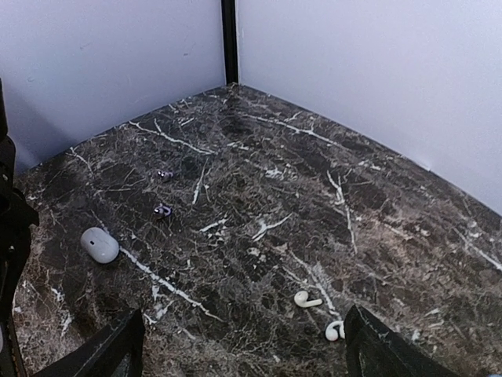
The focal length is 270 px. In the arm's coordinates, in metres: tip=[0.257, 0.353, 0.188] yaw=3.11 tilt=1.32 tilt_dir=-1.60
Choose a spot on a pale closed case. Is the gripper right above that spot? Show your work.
Pale closed case: at (100, 244)
Going straight down, the gripper lands: below the picture
Offset right in the picture ~ -0.190 m
Offset up in the picture ~ 0.153 m
Picture right, in the arm's axes = (cos(yaw), sin(yaw)) = (cos(3.11), sin(3.11)) = (-1.000, 0.032)
Picture up, in the arm's axes = (-sin(yaw), cos(yaw)) = (-0.032, -1.000)
Move = offset right * picture right + offset up * picture up = -0.190 * (-1.000, 0.032) + 0.153 * (-0.032, -1.000) = (0.185, -0.159) m
Target = tip + move = (0.257, 0.353) + (0.185, -0.159) = (0.442, 0.194) m
Distance to move = sqrt(0.185**2 + (-0.159)**2) = 0.244 m
Lined up (within 0.02 m)? 0.244 >= 0.02, so no
